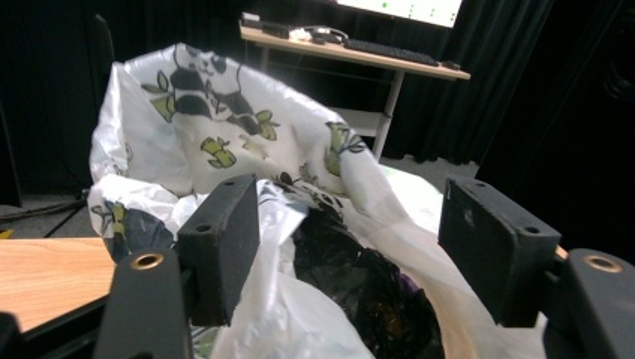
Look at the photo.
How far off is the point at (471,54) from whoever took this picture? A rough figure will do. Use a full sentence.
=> From where the picture was taken, the point at (471,54) is about 2.0 m away.
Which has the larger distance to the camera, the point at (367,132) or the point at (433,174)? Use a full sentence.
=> Between the point at (367,132) and the point at (433,174), the greater distance from the camera belongs to the point at (433,174).
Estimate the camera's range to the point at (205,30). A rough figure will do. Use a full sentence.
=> Along the camera's viewing axis, the point at (205,30) is 1.6 m out.
